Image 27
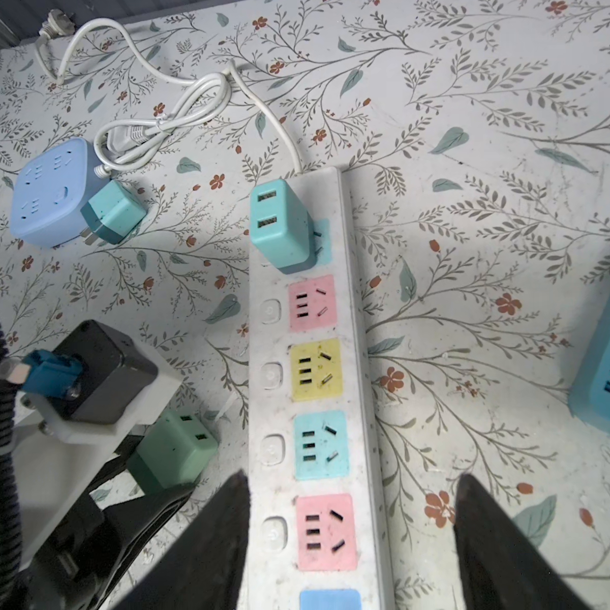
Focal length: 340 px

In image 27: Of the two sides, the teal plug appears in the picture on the left.
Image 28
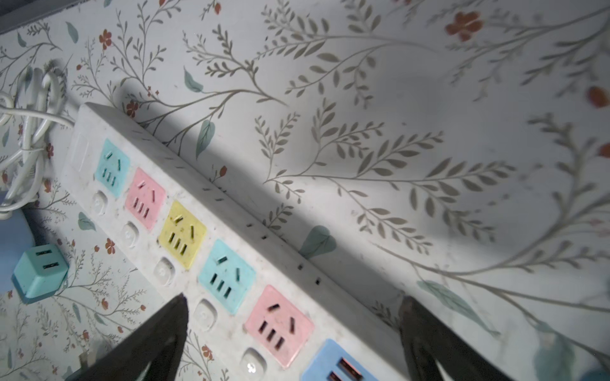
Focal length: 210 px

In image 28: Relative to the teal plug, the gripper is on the right.
